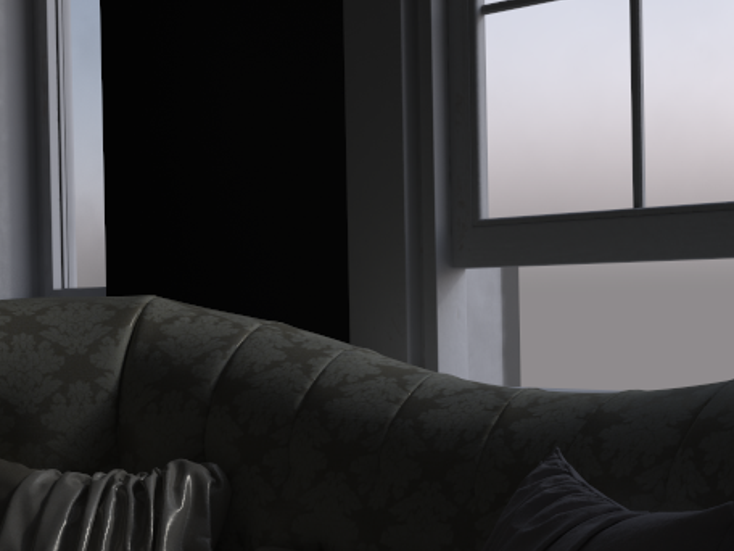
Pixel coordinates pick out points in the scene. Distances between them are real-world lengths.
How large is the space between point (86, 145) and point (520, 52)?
7.10ft

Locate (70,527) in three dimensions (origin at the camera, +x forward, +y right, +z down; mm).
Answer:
(2476, -518, 440)

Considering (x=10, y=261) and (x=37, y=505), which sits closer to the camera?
(x=37, y=505)

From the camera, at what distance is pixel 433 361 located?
308 cm

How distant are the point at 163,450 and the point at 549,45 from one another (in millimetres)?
1142

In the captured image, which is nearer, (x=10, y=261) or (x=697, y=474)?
(x=697, y=474)

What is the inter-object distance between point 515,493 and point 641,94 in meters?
1.10

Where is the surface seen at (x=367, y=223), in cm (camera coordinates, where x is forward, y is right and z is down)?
(318, 0, -12)

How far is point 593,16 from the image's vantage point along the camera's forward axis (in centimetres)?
289

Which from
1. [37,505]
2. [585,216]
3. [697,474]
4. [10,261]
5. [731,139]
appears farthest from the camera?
[10,261]

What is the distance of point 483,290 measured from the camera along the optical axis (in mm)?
3396

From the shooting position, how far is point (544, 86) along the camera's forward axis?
297 cm

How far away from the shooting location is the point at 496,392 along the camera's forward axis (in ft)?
8.01

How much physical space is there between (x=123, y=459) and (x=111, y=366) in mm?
183

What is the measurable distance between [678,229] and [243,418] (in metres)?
0.90

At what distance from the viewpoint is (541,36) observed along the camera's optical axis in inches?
117

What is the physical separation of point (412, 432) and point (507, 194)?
0.80m

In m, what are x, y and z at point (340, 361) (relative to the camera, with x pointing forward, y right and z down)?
(2.66, -0.05, 0.16)

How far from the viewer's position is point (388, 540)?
2.34m

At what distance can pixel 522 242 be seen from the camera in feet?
9.78

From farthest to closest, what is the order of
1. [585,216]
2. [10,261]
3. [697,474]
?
[10,261] > [585,216] > [697,474]

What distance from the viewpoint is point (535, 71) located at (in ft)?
9.82
